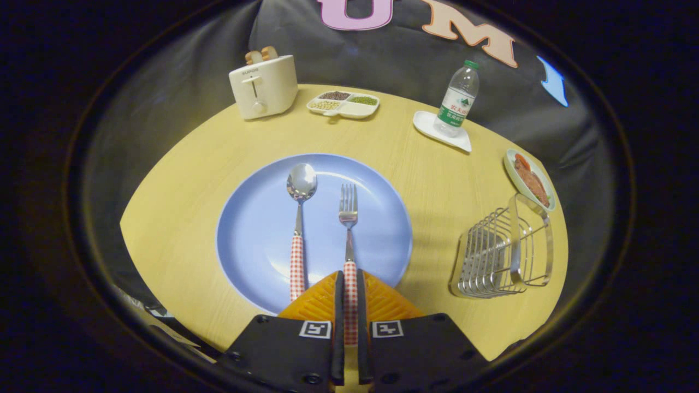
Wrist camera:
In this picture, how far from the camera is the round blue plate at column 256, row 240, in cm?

Approx. 17.7 centimeters

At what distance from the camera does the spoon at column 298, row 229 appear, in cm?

Approx. 18.4 centimeters

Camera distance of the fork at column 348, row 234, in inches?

Approx. 7.3 inches

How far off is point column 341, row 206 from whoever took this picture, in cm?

Approx. 21.0 centimeters

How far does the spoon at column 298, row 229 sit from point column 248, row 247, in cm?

Approx. 6.5 centimeters

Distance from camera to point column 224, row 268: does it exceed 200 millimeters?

No

